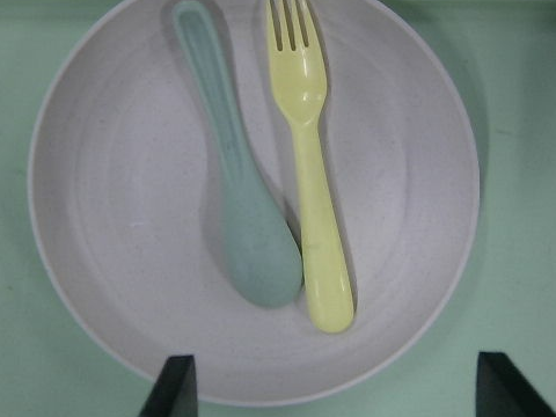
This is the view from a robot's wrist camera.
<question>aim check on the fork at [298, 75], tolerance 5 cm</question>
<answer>nope</answer>
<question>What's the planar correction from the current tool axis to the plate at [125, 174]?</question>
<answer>9.3 cm left and 5.1 cm up</answer>
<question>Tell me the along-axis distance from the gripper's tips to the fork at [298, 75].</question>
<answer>around 9.0 cm</answer>
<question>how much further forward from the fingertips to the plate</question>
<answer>around 10.0 cm</answer>
